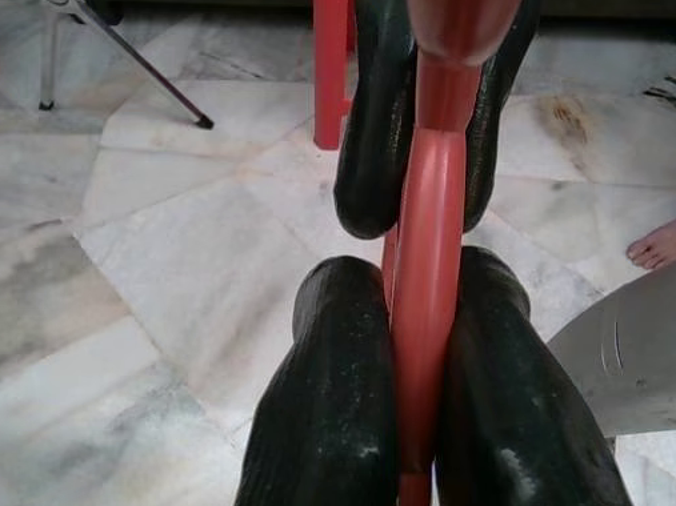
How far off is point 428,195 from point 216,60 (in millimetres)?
1354

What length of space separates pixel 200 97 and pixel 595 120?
868 millimetres

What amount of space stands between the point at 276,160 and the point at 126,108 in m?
0.401

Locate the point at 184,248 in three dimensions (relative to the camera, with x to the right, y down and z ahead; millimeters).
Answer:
(-288, -9, 1037)

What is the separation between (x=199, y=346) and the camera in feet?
3.049

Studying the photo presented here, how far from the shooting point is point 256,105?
47.98 inches

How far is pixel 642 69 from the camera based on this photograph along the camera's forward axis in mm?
1178

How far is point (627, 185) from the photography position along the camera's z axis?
1.019 m

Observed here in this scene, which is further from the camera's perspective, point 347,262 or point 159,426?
point 159,426

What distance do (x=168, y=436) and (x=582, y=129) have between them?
0.970 metres

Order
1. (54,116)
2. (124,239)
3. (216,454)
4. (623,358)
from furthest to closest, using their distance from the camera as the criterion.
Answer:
(54,116) > (124,239) > (216,454) > (623,358)

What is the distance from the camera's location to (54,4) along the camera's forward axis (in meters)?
0.993

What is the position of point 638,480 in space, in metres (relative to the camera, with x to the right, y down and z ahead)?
(0.446, 0.338, 0.788)

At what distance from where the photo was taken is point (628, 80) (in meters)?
1.164

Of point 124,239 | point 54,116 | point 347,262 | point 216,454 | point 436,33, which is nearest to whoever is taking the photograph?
point 436,33

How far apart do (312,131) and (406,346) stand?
1129mm

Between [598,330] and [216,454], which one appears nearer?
[598,330]

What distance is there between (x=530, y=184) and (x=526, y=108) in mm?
208

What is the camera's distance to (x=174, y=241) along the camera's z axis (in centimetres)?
104.6

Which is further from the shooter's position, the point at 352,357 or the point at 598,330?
the point at 598,330

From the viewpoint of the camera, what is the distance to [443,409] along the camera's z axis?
0.070 m

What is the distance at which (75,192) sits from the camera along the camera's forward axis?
1.133 metres

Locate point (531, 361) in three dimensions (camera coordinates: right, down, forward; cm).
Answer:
(2.3, 1.3, 6.4)
